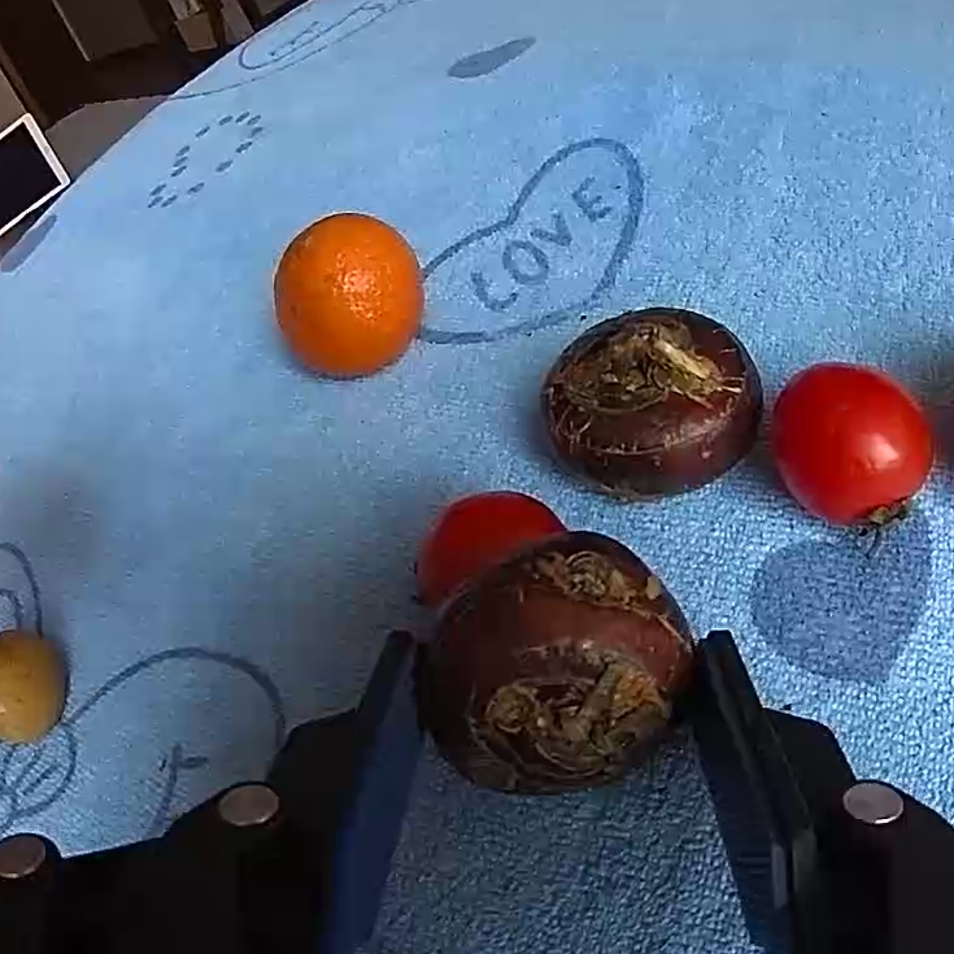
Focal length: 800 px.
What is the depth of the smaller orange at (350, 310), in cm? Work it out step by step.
Real span ≈ 4.0 cm
Edge pixels: (337, 213), (360, 377)
Span in the image = √((360 - 337)² + (377 - 213)²) = 166 px
Distance = focal length × real span / span in the image = 800 × 4.0 / 166 = 19.3 cm
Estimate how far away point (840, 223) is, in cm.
18.1
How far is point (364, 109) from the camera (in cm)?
28.8
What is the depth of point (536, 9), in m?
0.311
